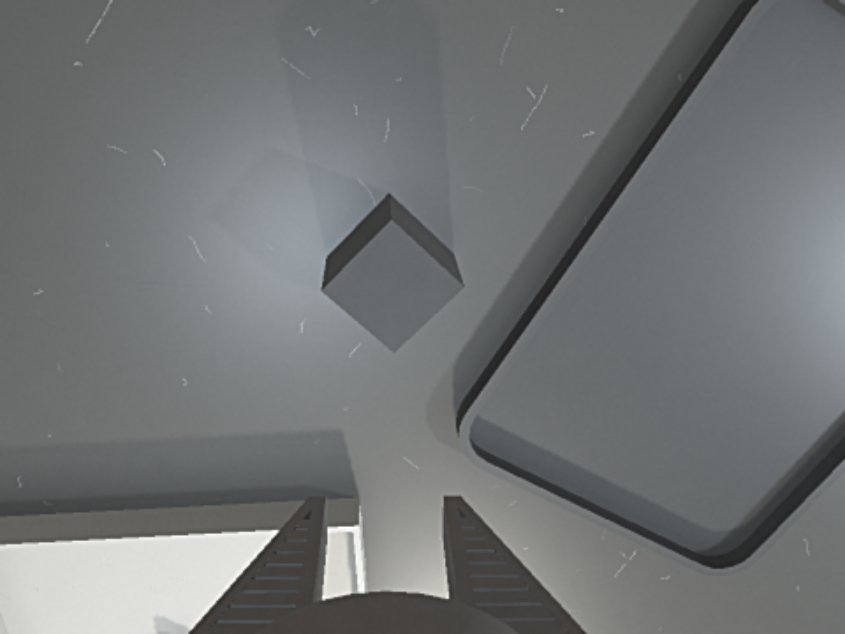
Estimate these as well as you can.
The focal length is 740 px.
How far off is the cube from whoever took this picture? Roughly 33.5 centimeters
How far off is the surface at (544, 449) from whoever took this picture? Roughly 42.7 centimeters
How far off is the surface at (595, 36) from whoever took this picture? Roughly 33.9 centimeters
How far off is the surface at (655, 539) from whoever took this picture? Roughly 44.5 centimeters
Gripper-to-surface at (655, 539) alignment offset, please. 16.3 centimeters right / 18.6 centimeters down
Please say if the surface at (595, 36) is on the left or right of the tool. Right
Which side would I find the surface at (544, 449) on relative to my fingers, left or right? Right
